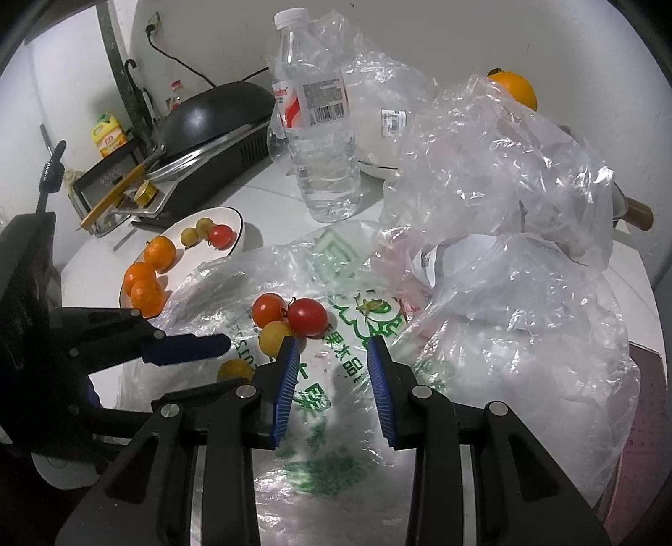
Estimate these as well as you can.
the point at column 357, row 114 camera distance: 26.5cm
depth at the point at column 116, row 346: 10.8cm
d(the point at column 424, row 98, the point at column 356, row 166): 11.9cm
